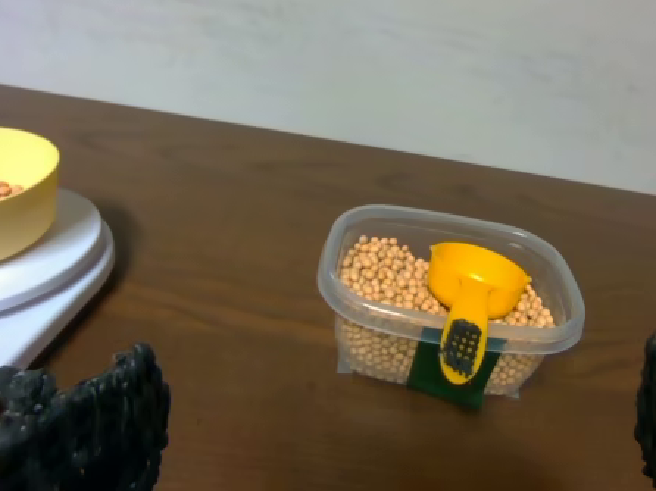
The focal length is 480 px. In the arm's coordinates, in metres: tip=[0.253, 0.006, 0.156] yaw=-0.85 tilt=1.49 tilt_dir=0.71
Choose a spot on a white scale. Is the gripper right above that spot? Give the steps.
White scale: at (3, 306)
Spot straight below the gripper: below the picture
Offset right in the picture: about -0.201 m
Offset up in the picture: about 0.139 m
Picture right, in the arm's axes = (cos(yaw), sin(yaw)) = (cos(-0.85), sin(-0.85)) = (0.660, -0.751)
Picture up, in the arm's axes = (-sin(yaw), cos(yaw)) = (0.751, 0.660)
Move = offset right * picture right + offset up * picture up = -0.201 * (0.660, -0.751) + 0.139 * (0.751, 0.660) = (-0.028, 0.243) m
Target = tip + move = (0.253, 0.006) + (-0.028, 0.243) = (0.225, 0.249) m
Distance to move = sqrt((-0.028)^2 + 0.243^2) = 0.245 m
Lined up (within 0.02 m)? 0.245 >= 0.02, so no
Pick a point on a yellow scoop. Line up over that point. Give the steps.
Yellow scoop: at (477, 284)
Spot straight below the gripper: below the picture
Offset right in the picture: about 0.070 m
Offset up in the picture: about 0.186 m
Picture right, in the arm's axes = (cos(yaw), sin(yaw)) = (cos(-0.85), sin(-0.85)) = (0.660, -0.751)
Picture up, in the arm's axes = (-sin(yaw), cos(yaw)) = (0.751, 0.660)
Move = offset right * picture right + offset up * picture up = 0.070 * (0.660, -0.751) + 0.186 * (0.751, 0.660) = (0.186, 0.070) m
Target = tip + move = (0.253, 0.006) + (0.186, 0.070) = (0.439, 0.076) m
Distance to move = sqrt(0.186^2 + 0.070^2) = 0.199 m
Lined up to begin with (within 0.02 m)? 0.199 >= 0.02, so no
